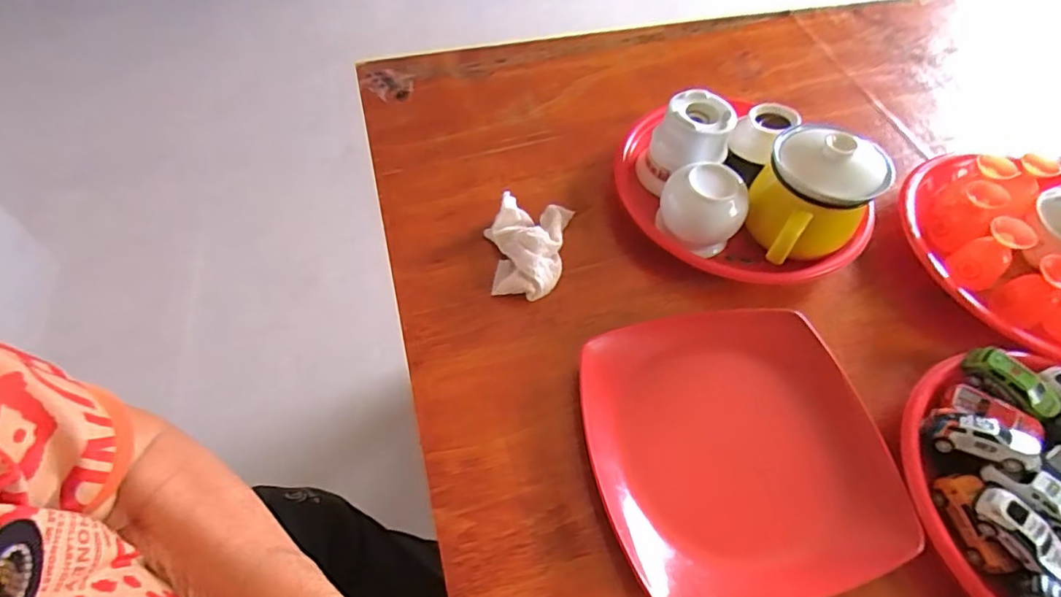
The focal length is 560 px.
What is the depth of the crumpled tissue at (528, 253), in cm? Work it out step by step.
Endpoints: (512, 194), (491, 295)
Real size ≈ 9.3 cm
Size in the image = √((512 − 491)² + (295 − 194)²) = 103 px
Distance = focal length × real size / size in the image = 560 × 9.3 / 103 = 50.6 cm
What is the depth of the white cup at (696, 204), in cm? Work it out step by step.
Endpoints: (730, 168), (677, 241)
Real size ≈ 8.1 cm
Size in the image = √((730 − 677)² + (241 − 168)²) = 90 px
Distance = focal length × real size / size in the image = 560 × 8.1 / 90 = 50.4 cm
